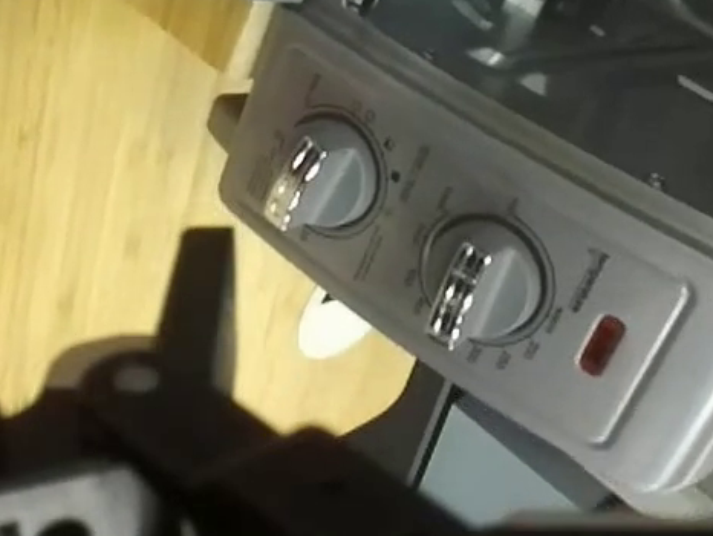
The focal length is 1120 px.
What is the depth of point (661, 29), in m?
0.443
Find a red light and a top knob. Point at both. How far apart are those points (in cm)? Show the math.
Red light: pixel (608, 331), depth ≈ 32.0 cm
Top knob: pixel (322, 193), depth ≈ 35.8 cm
Offset across the image ≈ 9.0 cm
Depth offset = 35.8 - 32.0 = 3.8 cm
Total distance = √(offset across the image² + depth offset²) = √(9.0² + 3.8²) = 9.8 cm
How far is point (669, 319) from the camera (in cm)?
31.2
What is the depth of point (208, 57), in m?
0.392
